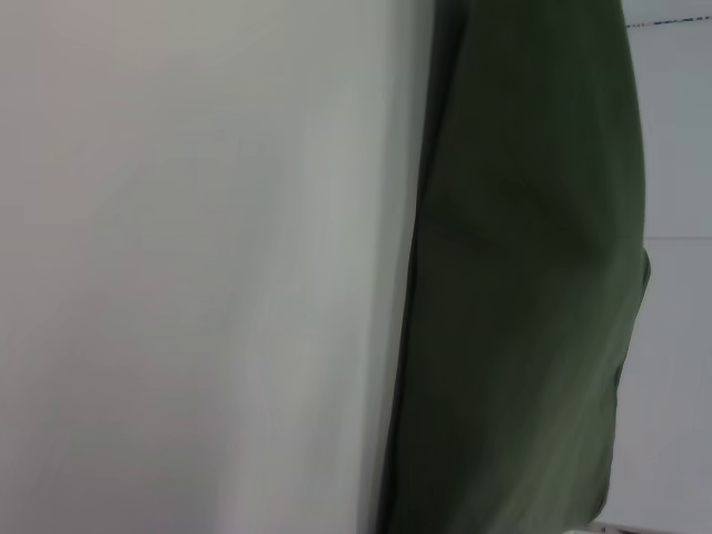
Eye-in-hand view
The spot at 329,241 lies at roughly 0.162 m from the camera.
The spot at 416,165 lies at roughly 0.223 m from the camera.
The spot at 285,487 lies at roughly 0.146 m from the camera.
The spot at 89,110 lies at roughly 0.090 m from the camera.
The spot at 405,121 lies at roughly 0.210 m from the camera.
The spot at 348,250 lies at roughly 0.174 m from the camera.
